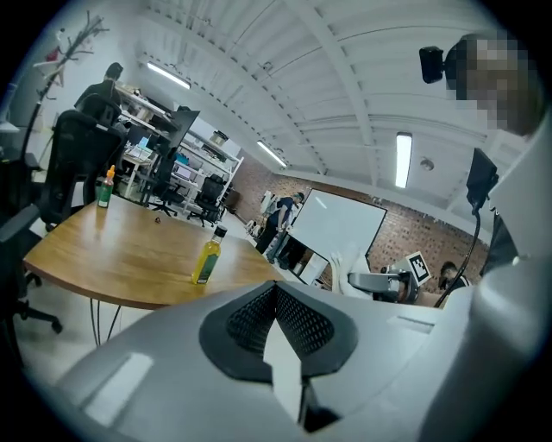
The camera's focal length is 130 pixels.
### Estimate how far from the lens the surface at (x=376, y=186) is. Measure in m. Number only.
2.57

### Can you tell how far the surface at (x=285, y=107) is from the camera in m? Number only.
2.00

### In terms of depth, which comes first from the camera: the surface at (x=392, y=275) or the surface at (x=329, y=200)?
surface at (x=392, y=275)

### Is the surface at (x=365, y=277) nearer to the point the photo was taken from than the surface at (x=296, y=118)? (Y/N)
Y

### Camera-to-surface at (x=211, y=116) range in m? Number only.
2.86

